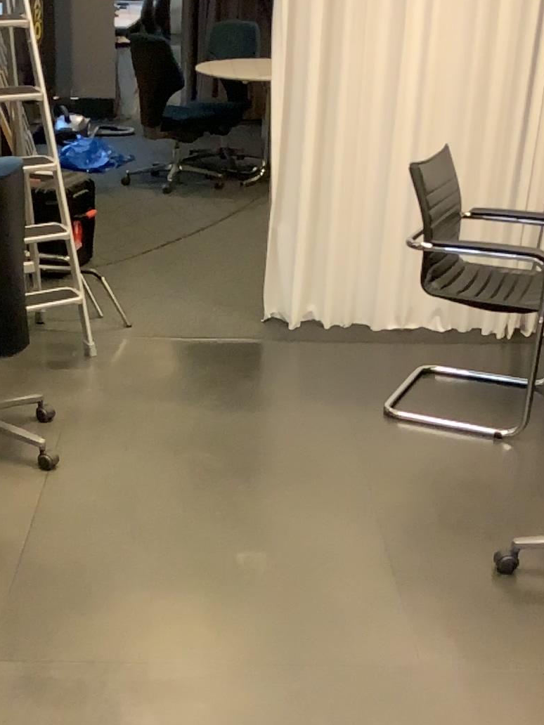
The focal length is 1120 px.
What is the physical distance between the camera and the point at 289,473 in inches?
135

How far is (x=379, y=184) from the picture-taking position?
4616mm

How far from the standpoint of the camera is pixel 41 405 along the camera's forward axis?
3.85 m

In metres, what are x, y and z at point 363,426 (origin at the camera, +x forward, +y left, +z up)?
(3.80, -0.31, -0.22)

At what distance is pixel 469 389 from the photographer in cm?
416

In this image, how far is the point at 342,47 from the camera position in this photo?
4.44m

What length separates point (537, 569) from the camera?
2.91 metres

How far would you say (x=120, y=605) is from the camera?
8.81ft

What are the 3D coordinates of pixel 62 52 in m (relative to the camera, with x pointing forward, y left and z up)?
(4.21, 0.77, 1.14)

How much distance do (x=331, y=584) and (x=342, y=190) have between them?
2195mm

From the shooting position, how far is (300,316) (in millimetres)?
4786

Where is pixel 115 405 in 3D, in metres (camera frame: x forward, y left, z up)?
(3.89, 0.55, -0.15)

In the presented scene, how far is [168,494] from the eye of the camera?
10.7ft
